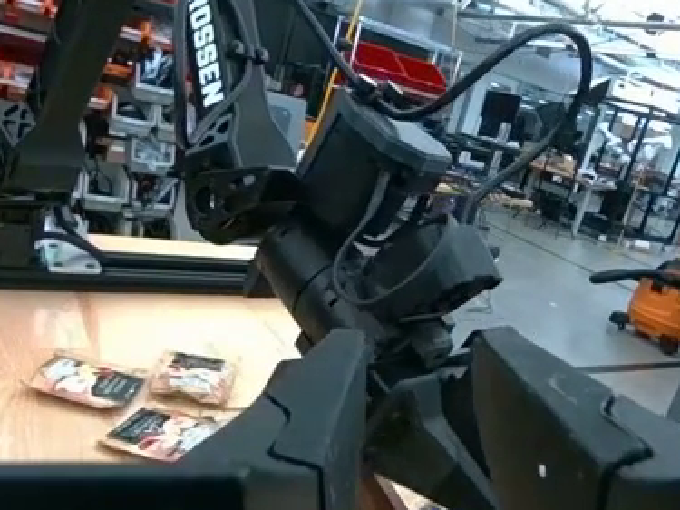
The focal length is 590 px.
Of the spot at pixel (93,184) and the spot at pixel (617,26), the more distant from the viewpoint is the spot at pixel (617,26).
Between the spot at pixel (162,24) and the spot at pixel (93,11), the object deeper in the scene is the spot at pixel (162,24).
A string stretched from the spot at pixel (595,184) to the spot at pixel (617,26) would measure 138 centimetres.
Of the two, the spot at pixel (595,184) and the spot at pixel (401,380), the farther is the spot at pixel (595,184).
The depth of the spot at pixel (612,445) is 6 centimetres.
